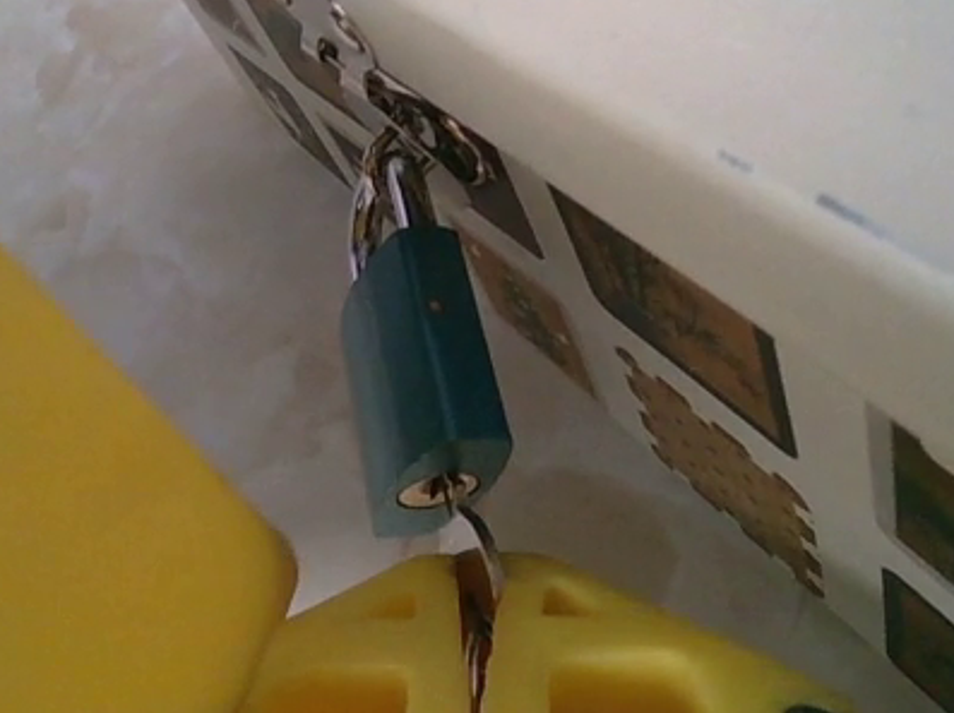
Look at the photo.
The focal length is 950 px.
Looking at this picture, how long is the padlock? 4.2 cm
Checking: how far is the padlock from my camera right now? 8.6 cm
